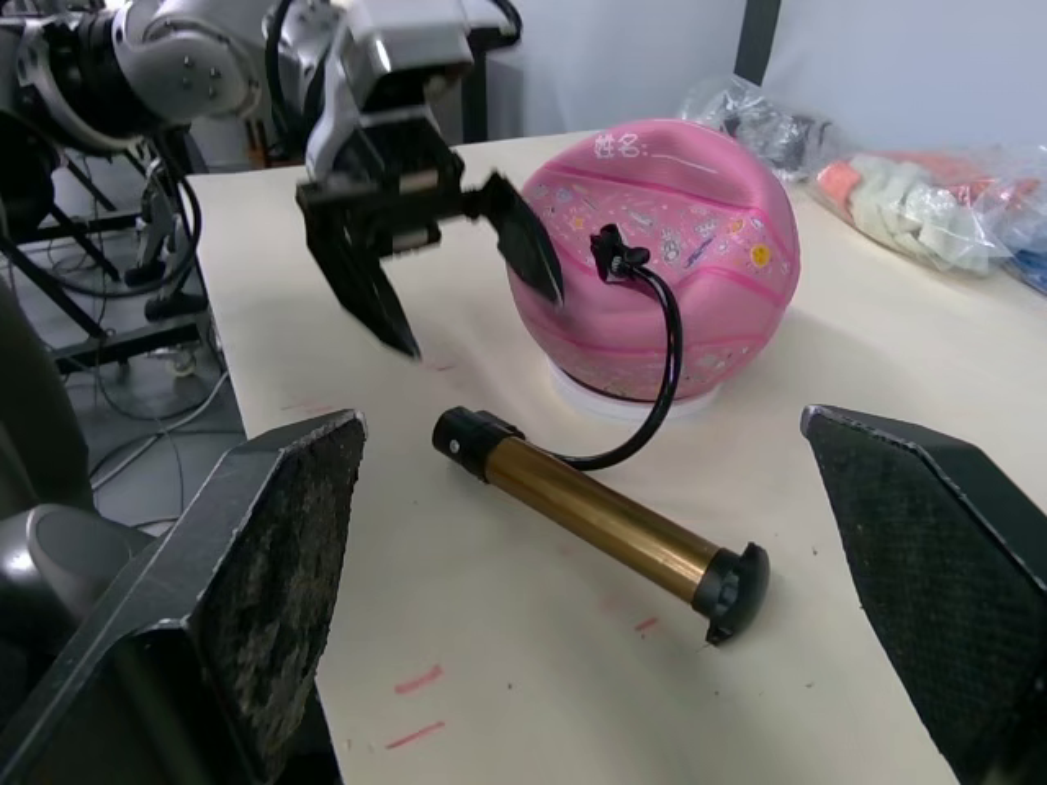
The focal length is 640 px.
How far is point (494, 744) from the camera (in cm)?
23.3
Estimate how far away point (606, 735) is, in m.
0.237
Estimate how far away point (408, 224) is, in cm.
29.4
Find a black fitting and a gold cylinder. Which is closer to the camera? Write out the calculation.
Black fitting: pixel (732, 589), depth ~ 26.0 cm
Gold cylinder: pixel (630, 532), depth ~ 29.3 cm
Comparison: 26.0 < 29.3
Closer: black fitting
